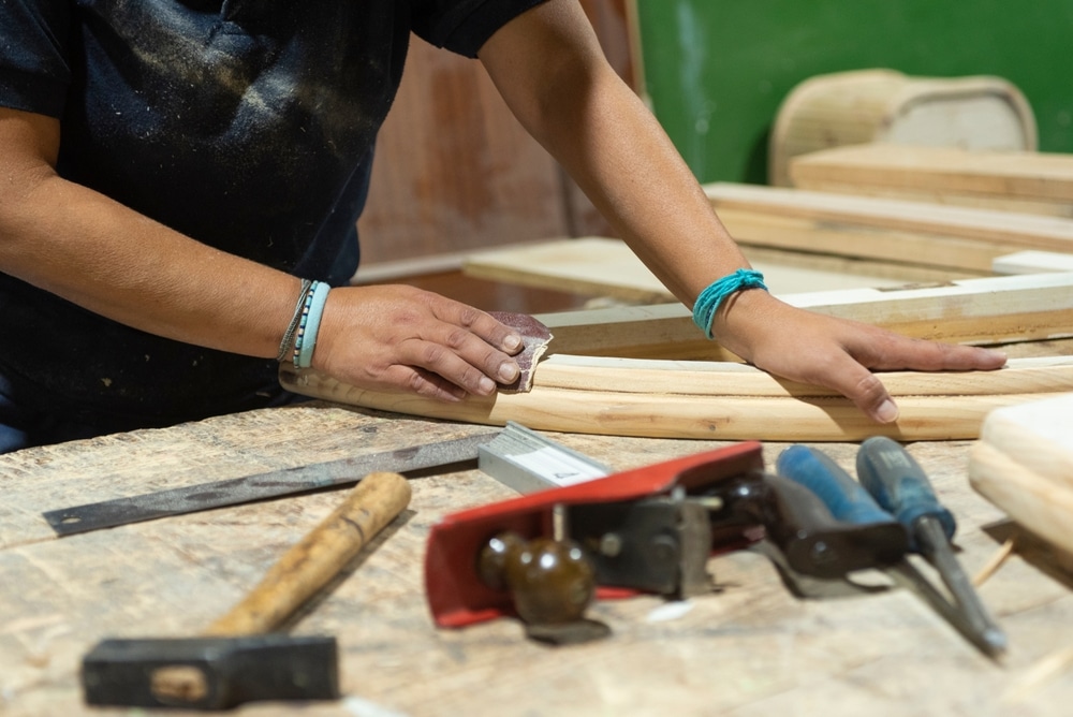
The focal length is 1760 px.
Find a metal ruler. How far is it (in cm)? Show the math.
Pixel: (262, 486)
Opposite edges: (49, 522), (497, 432)
Span in pixels = sqrt((497 - 49)**2 + (522 - 432)**2) = 457 px
Actual span ~ 26.0 cm
Distance = focal length * actual span / span in pixels = 1760 * 26.0 / 457 = 100.1 cm
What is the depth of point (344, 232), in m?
1.373
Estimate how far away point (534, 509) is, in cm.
84.4
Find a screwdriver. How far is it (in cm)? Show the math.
Pixel: (925, 526)
Opposite edges: (869, 438), (1002, 650)
Span in pixels = sqrt((1002 - 869)**2 + (650 - 438)**2) = 250 px
Actual span ~ 12.4 cm
Distance = focal length * actual span / span in pixels = 1760 * 12.4 / 250 = 87.3 cm
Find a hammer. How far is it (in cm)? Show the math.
Pixel: (249, 627)
Opposite edges: (94, 704), (407, 501)
Span in pixels = sqrt((407 - 94)**2 + (704 - 501)**2) = 373 px
Actual span ~ 16.5 cm
Distance = focal length * actual span / span in pixels = 1760 * 16.5 / 373 = 77.9 cm
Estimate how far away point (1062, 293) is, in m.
1.243
